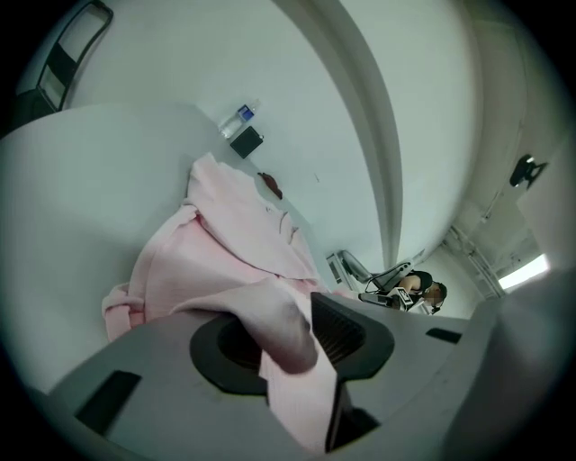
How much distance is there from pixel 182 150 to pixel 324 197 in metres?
0.82

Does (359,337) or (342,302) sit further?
(342,302)

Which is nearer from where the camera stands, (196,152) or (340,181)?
(196,152)

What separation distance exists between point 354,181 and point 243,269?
911 mm

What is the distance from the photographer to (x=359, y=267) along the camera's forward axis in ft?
4.07

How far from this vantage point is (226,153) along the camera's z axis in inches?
16.27

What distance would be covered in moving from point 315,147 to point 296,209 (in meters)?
0.40

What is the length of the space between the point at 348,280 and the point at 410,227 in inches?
35.67

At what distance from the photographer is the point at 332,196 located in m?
0.90

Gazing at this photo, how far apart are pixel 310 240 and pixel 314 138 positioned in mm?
553

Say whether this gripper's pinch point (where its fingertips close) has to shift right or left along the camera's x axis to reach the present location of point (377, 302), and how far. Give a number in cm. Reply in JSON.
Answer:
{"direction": "right", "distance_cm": 22.6}

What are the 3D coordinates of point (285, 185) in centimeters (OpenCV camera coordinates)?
(-3.0, -26.1, 76.7)

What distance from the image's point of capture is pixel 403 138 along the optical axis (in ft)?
1.72

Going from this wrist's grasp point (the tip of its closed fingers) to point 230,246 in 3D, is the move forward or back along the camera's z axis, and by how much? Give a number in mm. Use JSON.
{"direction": "forward", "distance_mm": 82}

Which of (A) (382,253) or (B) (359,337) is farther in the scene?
(A) (382,253)

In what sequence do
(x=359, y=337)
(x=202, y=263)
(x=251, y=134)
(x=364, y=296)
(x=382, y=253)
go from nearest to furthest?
(x=359, y=337), (x=202, y=263), (x=364, y=296), (x=251, y=134), (x=382, y=253)

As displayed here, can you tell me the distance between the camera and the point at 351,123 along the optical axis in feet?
1.91

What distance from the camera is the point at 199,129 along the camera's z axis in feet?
1.06

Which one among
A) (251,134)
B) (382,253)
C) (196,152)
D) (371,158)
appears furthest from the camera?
(382,253)

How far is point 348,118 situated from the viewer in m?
0.56

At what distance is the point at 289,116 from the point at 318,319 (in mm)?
730

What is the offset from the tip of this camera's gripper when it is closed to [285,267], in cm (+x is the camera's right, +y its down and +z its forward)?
(-1.9, 2.7, 16.7)

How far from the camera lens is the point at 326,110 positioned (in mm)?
522

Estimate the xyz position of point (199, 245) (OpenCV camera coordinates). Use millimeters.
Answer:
(-114, 19, 149)

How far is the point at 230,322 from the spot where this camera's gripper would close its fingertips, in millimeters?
64

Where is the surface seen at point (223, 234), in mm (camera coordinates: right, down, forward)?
(-100, 7, 191)

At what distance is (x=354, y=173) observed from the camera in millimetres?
805
